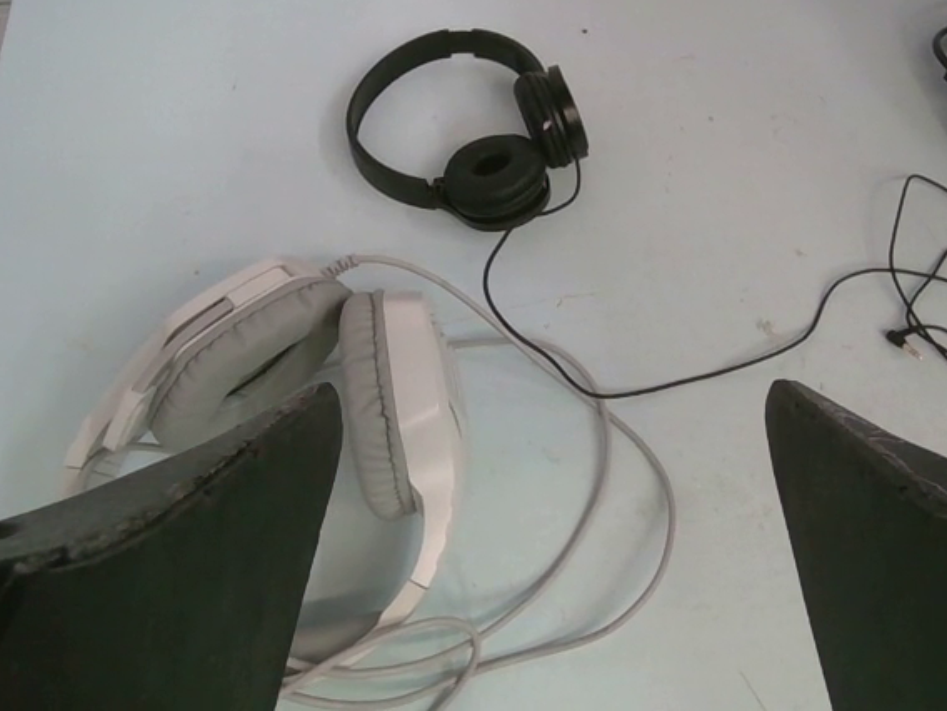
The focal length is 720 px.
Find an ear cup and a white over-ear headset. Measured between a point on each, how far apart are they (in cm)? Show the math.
Ear cup: at (370, 411), depth ~ 32.1 cm
White over-ear headset: at (239, 351), depth ~ 33.1 cm
Difference in the image plane ~ 6.9 cm
Depth difference = 33.1 - 32.1 = 1.0 cm
Distance = sqrt(difference in the image plane**2 + depth difference**2) = sqrt(6.9**2 + 1.0**2) = 7.0 cm
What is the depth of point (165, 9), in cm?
56.9
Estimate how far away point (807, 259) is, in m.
0.510
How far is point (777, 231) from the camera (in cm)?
52.0
